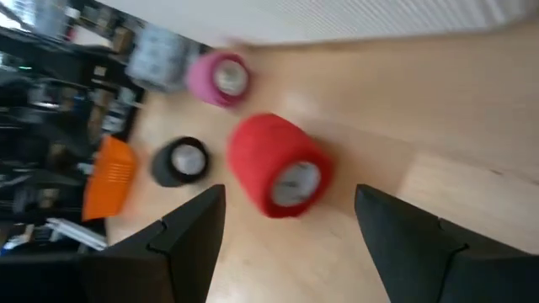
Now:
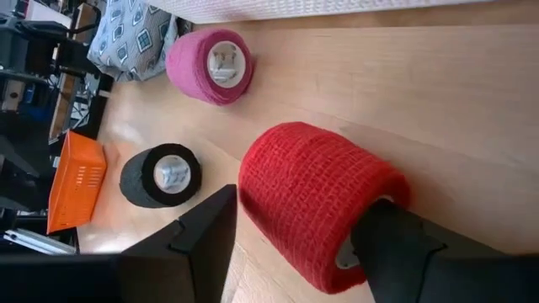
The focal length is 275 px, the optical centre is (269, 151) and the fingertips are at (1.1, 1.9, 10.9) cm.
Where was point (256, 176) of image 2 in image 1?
[235, 149]
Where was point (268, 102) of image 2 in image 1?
[259, 104]
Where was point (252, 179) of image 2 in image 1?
[233, 152]
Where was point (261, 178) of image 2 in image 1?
[238, 151]
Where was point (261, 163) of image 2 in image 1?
[239, 141]
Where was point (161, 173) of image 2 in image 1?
[180, 158]
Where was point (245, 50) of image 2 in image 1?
[246, 68]
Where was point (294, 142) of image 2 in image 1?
[260, 127]
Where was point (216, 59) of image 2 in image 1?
[223, 74]
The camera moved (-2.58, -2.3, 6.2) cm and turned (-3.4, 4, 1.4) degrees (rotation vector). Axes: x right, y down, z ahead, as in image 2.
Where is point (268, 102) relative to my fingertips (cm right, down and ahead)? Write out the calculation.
In image 1: (259, 104)
Lens distortion: small
With the camera's turn undone = (259, 104) rotated by (3.4, -4, -1.4) degrees = (238, 87)
Disparity in x = 238 - 268 = -30 px
Pixels from centre = 238 - 269 = -31 px
Depth = (focal length * move right - pixels from centre * move ahead) / disparity = (275 * (-2.58) - (-31) * 6.2) / (-30) = (-709.5 - (-192.2)) / (-30) = -517.3 / (-30) = 17.2 cm
Right of the camera = (x - centre x) * depth / focal length = (268 - 269) * 17.2 / 275 = -0.1 cm
Down from the camera = (y - centre y) * depth / focal length = (102 - 151) * 17.2 / 275 = -3.1 cm
From the fingertips = (right, down, depth) - fingertips = (-0.1, -3.1, 17.2) - (1.1, 1.9, 10.9) = (-1.2, -5.0, 6.3) cm
Is that point where the fingertips would close? no
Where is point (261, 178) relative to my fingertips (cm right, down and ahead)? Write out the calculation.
In image 1: (238, 151)
Lens distortion: small
With the camera's turn undone = (238, 151) rotated by (3.4, -4, -1.4) degrees = (218, 136)
Disparity in x = 218 - 261 = -43 px
Pixels from centre = 218 - 269 = -51 px
Depth = (focal length * move right - pixels from centre * move ahead) / disparity = (275 * (-2.58) - (-51) * 6.2) / (-43) = (-709.5 - (-316.2)) / (-43) = -393.3 / (-43) = 9.1 cm
Right of the camera = (x - centre x) * depth / focal length = (261 - 269) * 9.1 / 275 = -0.3 cm
Down from the camera = (y - centre y) * depth / focal length = (178 - 151) * 9.1 / 275 = 0.9 cm
From the fingertips = (right, down, depth) - fingertips = (-0.3, 0.9, 9.1) - (1.1, 1.9, 10.9) = (-1.4, -1.0, -1.8) cm
Is that point where the fingertips would close? maybe
